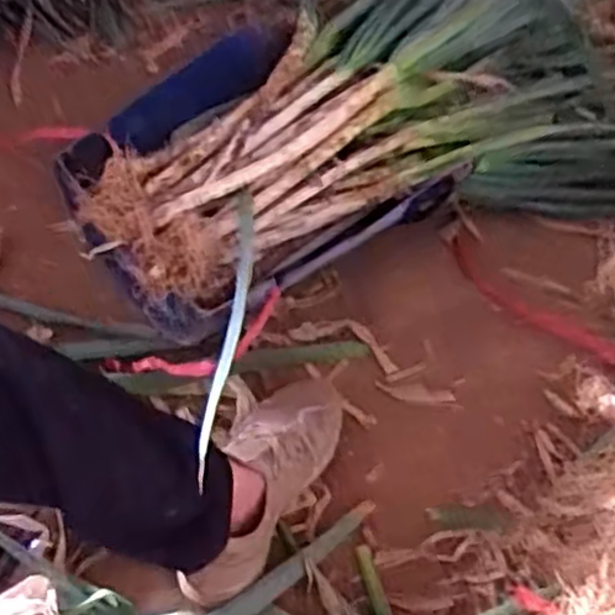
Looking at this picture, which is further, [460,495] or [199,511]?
[460,495]

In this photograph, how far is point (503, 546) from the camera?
0.81 metres

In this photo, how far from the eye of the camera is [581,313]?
0.96 metres

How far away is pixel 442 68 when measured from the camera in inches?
40.64

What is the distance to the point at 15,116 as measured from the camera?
44.73 inches

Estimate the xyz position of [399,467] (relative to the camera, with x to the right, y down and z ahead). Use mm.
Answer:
(99, 174, 852)

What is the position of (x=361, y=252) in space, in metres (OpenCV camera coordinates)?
(0.064, -0.065, 0.989)

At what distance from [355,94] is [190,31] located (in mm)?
434

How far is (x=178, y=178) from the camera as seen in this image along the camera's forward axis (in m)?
0.86

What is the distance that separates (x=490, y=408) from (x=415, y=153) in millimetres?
314

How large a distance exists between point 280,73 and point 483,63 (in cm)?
28.1

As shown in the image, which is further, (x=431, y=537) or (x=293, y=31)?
(x=293, y=31)

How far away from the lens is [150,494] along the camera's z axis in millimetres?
639

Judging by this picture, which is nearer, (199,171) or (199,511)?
(199,511)

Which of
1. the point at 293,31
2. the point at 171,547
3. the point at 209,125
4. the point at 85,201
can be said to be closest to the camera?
the point at 171,547

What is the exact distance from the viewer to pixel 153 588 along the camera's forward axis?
75.0 cm

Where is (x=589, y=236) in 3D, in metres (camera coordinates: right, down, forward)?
(0.364, -0.088, 1.074)

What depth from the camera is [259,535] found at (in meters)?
0.70

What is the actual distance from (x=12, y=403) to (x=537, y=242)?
0.75 metres

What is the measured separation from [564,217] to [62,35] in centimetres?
78.8

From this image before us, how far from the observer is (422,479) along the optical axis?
84.7cm

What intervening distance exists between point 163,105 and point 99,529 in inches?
20.51

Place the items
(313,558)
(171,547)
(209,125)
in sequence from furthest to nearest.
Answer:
(209,125), (313,558), (171,547)
